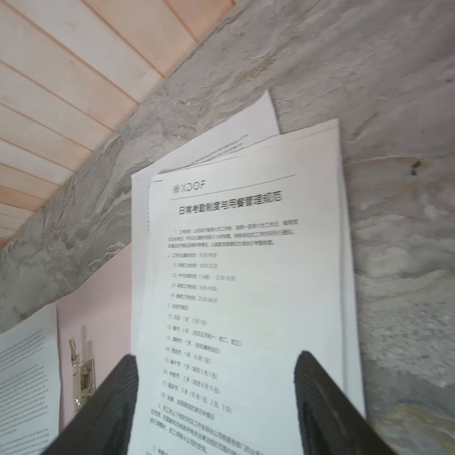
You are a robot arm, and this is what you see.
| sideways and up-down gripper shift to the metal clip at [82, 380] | 16.4 centimeters left, 23.5 centimeters down. |
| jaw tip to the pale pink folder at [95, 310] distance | 31.2 centimeters. |
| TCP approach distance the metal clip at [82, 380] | 15.1 centimeters. |
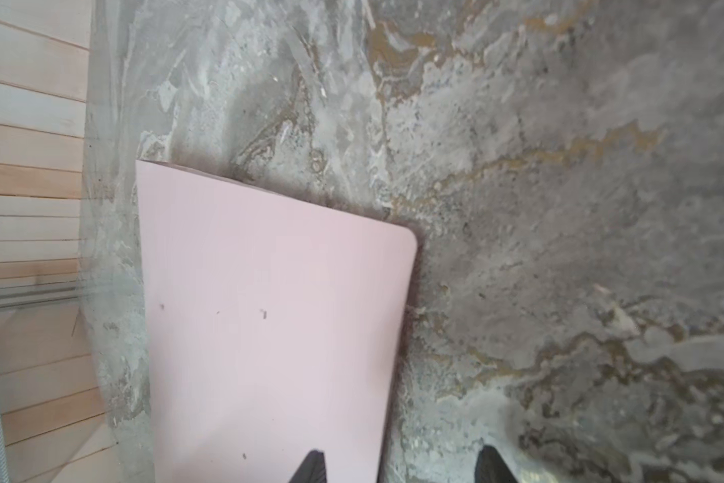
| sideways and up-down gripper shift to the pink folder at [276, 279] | 5.4 centimeters left, 1.2 centimeters up. |
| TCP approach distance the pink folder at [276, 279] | 8.5 centimeters. |
